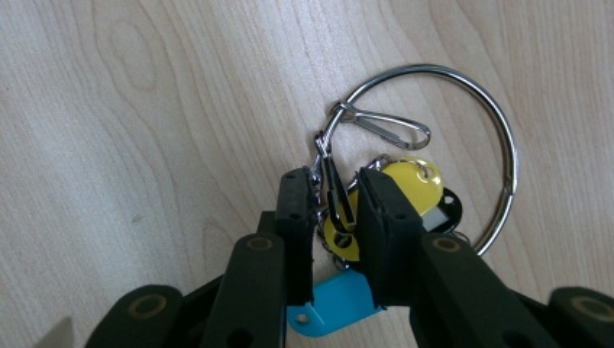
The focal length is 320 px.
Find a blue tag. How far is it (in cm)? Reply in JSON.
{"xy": [342, 306], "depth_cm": 12.2}
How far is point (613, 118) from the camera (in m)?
0.131
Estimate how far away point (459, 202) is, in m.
0.127
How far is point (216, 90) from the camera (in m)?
0.114
